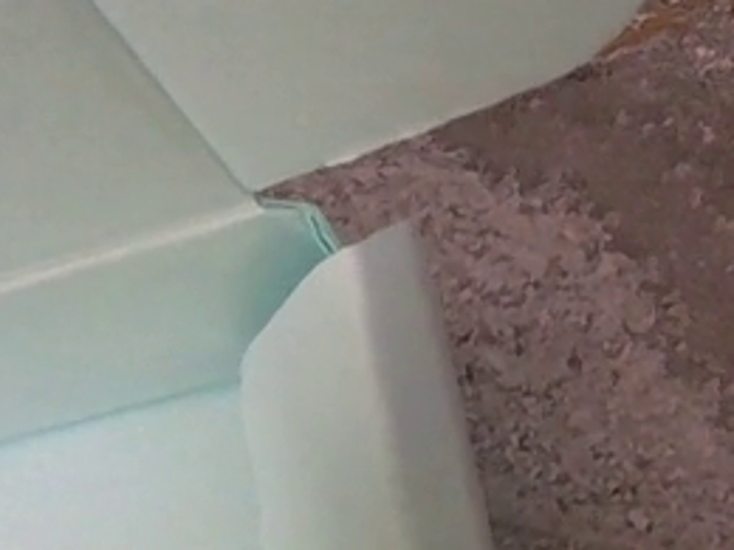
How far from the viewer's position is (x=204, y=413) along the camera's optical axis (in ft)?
0.462

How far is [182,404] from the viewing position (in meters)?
0.142

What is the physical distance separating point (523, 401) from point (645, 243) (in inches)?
0.87

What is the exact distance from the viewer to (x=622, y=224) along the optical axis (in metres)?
0.121

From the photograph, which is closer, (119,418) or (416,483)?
(416,483)

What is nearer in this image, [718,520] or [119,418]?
[718,520]

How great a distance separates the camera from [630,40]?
0.409ft

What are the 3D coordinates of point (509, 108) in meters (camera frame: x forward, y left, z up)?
(0.129, -0.017, 0.020)

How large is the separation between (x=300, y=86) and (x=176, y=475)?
71 mm

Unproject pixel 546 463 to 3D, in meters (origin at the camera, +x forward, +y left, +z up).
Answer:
(0.120, -0.020, -0.021)

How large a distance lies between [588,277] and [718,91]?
0.084 feet

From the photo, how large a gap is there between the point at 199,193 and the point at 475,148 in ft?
0.140

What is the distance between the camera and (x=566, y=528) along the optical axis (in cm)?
11.8

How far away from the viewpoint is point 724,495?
0.369ft

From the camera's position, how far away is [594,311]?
121 millimetres

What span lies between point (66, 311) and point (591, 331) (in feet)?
0.181

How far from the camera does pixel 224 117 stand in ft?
0.287

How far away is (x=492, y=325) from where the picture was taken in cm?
12.5

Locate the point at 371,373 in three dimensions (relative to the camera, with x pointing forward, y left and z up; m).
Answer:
(0.096, -0.001, -0.008)
